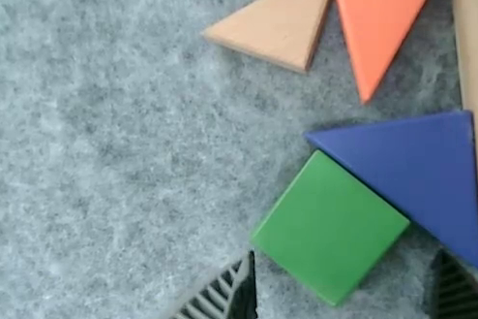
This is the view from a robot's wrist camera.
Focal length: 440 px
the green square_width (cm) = 3.5
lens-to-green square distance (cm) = 13.3
